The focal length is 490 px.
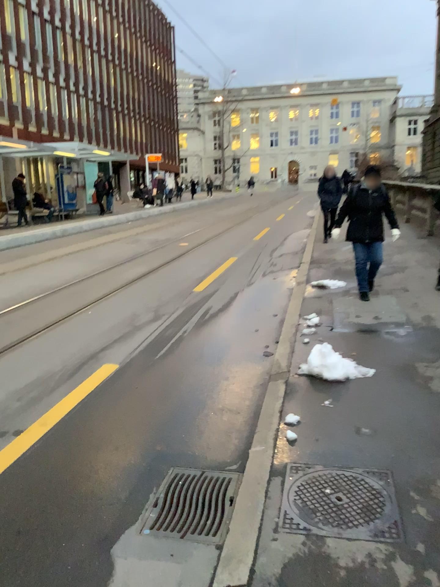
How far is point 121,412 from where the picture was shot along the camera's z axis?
3361 millimetres

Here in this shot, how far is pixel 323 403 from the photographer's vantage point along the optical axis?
314 cm

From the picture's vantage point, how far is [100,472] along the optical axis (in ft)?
8.75

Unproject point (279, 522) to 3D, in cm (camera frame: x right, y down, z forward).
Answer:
(26, 101, 210)

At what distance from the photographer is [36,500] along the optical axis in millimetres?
2453

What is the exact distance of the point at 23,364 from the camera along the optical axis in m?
4.33

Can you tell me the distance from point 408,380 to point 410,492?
129 cm

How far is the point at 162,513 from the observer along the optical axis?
231 centimetres

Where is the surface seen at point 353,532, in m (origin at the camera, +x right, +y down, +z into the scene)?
(0.55, 1.01, 2.00)

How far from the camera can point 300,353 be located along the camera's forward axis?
4.07 m

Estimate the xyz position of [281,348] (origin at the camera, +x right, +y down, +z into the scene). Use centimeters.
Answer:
(56, 55, 435)

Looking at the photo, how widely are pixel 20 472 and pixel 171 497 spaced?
2.95ft

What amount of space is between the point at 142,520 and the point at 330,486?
35.2 inches

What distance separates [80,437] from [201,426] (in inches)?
29.9

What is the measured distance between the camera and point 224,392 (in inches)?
142

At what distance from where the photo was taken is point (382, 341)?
425 centimetres

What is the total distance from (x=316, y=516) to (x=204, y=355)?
239 cm
